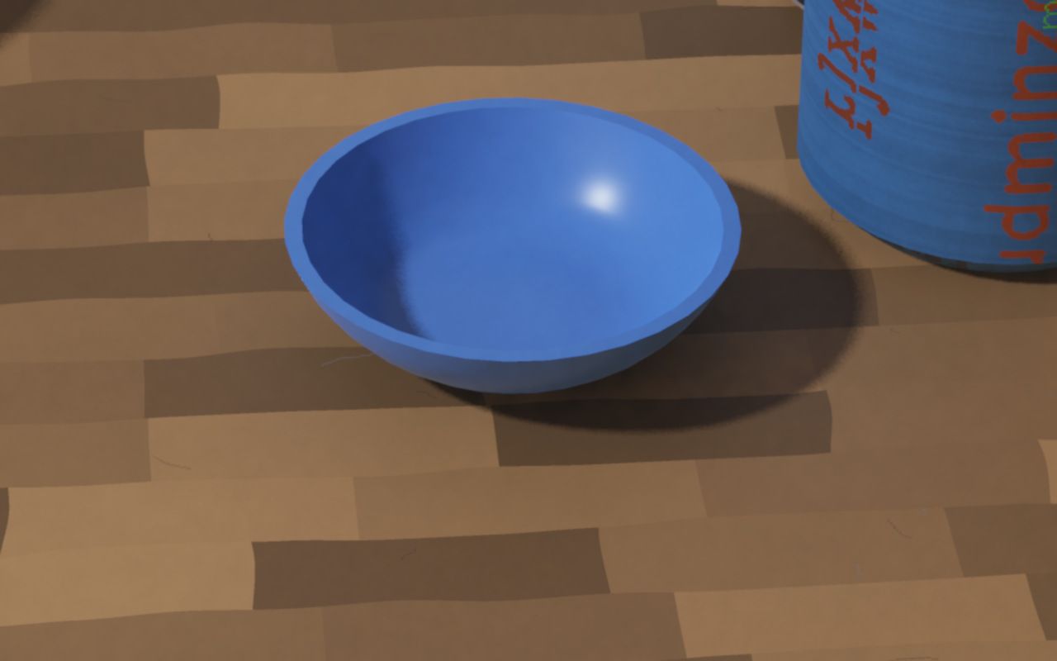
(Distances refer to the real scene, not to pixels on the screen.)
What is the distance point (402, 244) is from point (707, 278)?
6.2 centimetres

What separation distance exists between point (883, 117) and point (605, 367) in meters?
0.072

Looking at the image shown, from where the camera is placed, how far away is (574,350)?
0.813m

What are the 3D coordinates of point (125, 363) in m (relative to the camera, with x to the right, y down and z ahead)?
(-0.069, 0.006, 0.844)

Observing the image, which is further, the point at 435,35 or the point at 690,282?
the point at 435,35

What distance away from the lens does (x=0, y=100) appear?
2.981ft

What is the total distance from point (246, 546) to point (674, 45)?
16.7 cm

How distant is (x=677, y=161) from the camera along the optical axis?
0.859 m

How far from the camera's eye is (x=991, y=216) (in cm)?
85.4

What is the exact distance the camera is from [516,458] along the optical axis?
82.4cm

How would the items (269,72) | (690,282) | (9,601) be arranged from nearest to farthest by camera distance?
(9,601) < (690,282) < (269,72)

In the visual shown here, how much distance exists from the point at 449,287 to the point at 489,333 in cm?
1.5

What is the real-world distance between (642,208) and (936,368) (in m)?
0.060

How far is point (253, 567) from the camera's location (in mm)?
800

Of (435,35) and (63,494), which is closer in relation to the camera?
(63,494)

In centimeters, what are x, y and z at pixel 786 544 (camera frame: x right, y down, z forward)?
(4.2, 3.5, 80.6)

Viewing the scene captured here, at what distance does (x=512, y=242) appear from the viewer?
867 mm

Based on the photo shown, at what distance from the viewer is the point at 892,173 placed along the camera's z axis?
33.72 inches

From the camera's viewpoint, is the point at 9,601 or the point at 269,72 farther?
the point at 269,72

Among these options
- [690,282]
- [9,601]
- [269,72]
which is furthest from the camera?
[269,72]

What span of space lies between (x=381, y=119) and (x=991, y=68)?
0.126m

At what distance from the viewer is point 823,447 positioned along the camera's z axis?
82.7cm

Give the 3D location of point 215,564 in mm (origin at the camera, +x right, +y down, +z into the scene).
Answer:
(-51, 38, 801)
